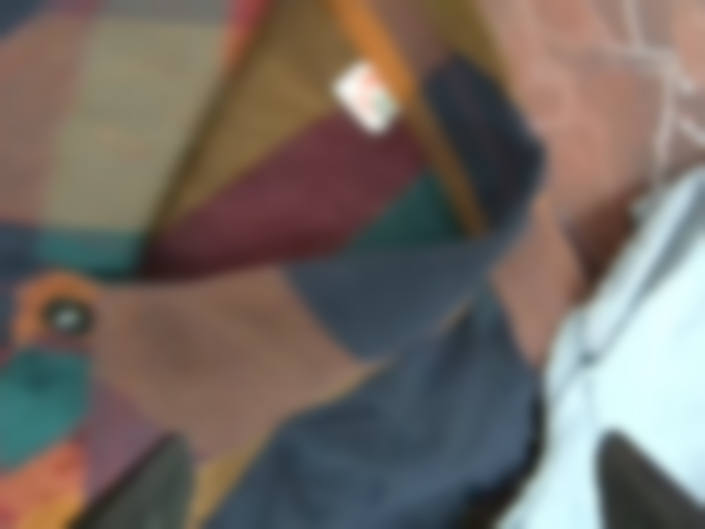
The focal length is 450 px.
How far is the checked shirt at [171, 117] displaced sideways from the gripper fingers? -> left 5.4 cm
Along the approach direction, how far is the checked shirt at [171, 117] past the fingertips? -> 4.8 cm
